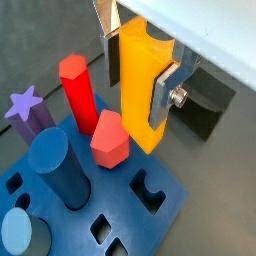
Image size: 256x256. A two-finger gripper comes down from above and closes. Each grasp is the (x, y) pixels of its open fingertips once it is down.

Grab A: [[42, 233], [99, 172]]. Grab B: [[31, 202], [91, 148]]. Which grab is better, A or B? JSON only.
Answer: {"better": "B", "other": "slips"}

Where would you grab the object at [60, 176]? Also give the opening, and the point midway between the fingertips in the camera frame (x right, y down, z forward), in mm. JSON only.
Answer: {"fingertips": [[36, 191], [80, 143]], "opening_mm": 62, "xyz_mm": [-76, 32, 183]}

